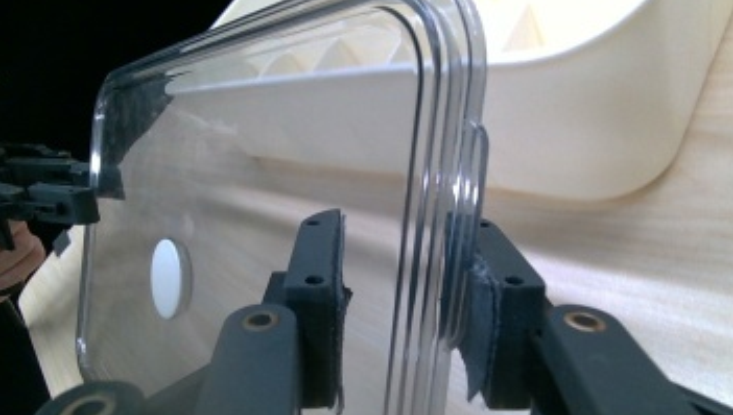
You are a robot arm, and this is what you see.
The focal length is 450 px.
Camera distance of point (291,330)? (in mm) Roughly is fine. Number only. 67
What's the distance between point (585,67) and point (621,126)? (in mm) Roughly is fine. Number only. 29
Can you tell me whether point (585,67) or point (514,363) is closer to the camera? point (514,363)
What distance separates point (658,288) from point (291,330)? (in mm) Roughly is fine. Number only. 125
